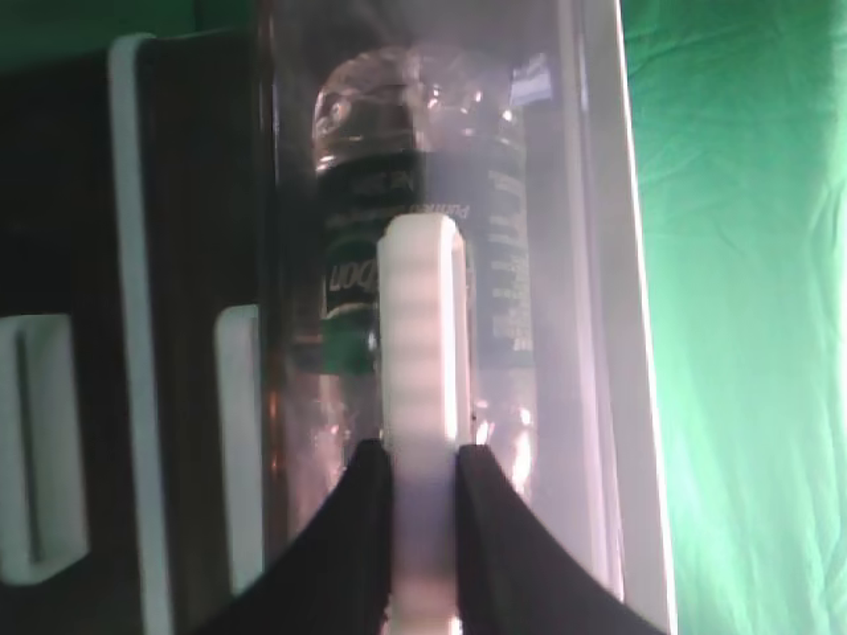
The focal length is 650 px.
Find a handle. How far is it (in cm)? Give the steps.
Location: (43, 488)
Endpoints: (44, 315), (44, 580)
Apparent size = 580 − 315 = 265 px
Actual size ≈ 10.3 cm
Depth = focal length × actual size / apparent size = 650 × 10.3 / 265 = 25.3 cm
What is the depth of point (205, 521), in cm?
26.6
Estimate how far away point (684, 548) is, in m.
0.438
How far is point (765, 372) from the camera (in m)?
0.425
